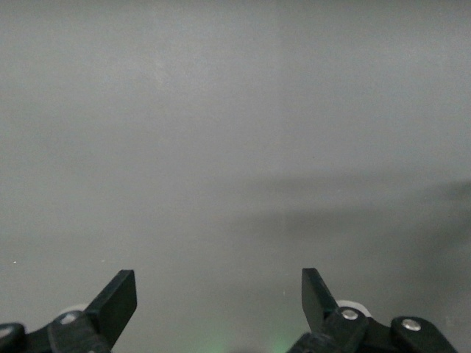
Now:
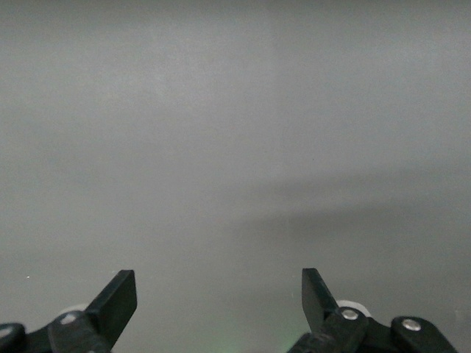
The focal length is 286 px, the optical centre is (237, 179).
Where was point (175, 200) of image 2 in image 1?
[170, 191]
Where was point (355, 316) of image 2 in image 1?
on the gripper
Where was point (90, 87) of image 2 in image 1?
[86, 70]
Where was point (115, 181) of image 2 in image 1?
[108, 168]
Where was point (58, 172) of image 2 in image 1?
[50, 156]
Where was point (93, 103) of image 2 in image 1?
[89, 86]
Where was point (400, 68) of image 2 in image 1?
[408, 67]
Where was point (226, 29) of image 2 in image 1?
[231, 16]
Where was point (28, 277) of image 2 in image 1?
[14, 263]
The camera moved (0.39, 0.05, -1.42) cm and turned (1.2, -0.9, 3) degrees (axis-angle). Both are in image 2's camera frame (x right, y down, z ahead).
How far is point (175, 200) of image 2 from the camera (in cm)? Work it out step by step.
Match in image 1: (170, 191)
Lens distortion: small
Corrected for the turn = (170, 191) rotated by (-1.2, 0.9, -3) degrees = (176, 200)
Shift in x = 176 − 175 = 1 px, too small to triangulate
Depth ≈ 56.8 cm
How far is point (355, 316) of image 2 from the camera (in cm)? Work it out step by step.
Match in image 1: it moves with the camera, so can't triangulate
Depth ≈ 10.2 cm
